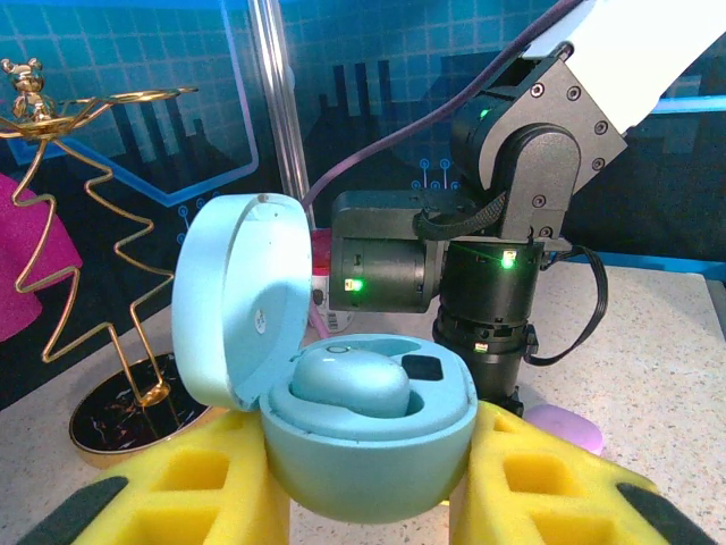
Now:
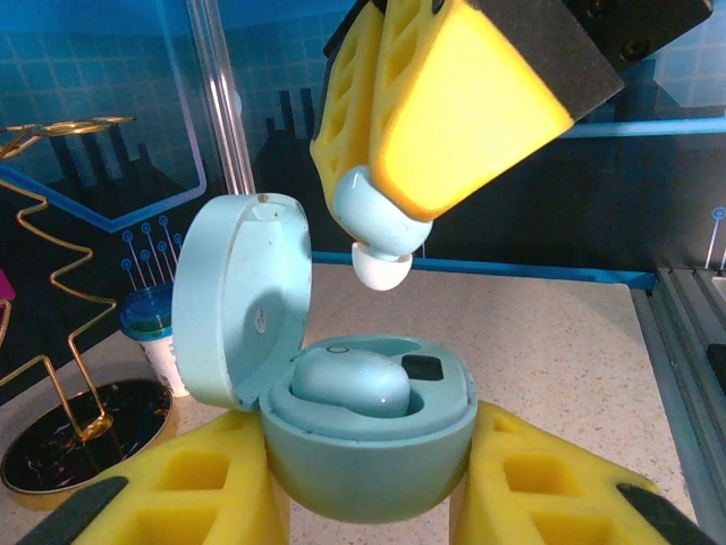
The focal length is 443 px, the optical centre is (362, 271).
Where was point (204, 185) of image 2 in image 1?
[257, 162]
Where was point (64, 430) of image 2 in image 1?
[125, 395]
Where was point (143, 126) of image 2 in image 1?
[199, 102]
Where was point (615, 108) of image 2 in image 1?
[700, 80]
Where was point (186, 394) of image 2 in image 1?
hidden
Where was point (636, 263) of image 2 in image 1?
[716, 252]
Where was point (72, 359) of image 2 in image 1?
[133, 327]
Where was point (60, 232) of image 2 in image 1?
[121, 205]
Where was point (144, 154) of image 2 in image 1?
[200, 130]
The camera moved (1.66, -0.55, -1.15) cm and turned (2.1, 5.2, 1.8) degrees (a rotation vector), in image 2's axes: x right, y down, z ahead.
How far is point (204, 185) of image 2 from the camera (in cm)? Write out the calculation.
Match in image 1: (257, 162)
Lens distortion: small
Corrected for the turn = (257, 162) rotated by (-2.1, -5.2, -1.8) degrees = (211, 180)
Shift in x = 211 - 204 = 7 px, too small to triangulate
Depth by eye ≈ 80.9 cm
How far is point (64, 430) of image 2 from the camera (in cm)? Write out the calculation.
Match in image 1: (125, 395)
Lens distortion: small
Corrected for the turn = (125, 395) rotated by (-2.1, -5.2, -1.8) degrees = (72, 429)
Shift in x = 72 - 64 = 8 px, too small to triangulate
Depth by eye ≈ 44.0 cm
